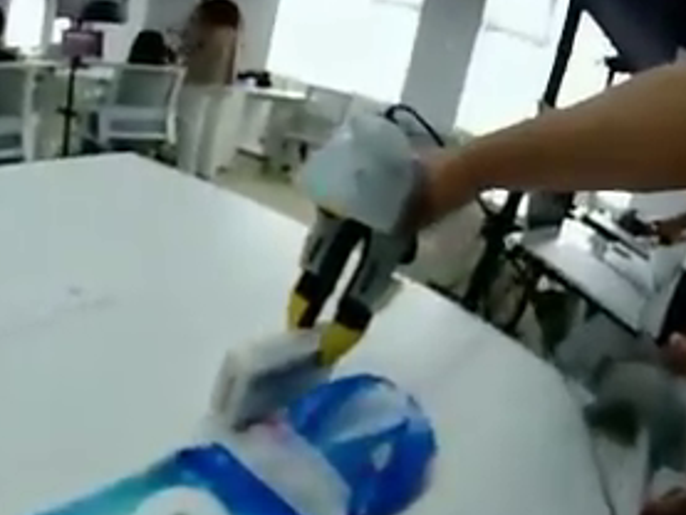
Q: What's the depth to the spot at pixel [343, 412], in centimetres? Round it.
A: Its depth is about 36 centimetres.
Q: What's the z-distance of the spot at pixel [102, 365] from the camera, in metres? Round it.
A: Its depth is about 0.41 metres.
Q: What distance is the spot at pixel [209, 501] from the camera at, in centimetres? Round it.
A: Estimated at 27 centimetres.
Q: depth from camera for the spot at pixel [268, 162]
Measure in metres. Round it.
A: It's 4.85 metres away.
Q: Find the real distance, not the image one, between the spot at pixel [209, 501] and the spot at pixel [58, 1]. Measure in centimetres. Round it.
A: approx 373 centimetres
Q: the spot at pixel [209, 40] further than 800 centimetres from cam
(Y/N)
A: N
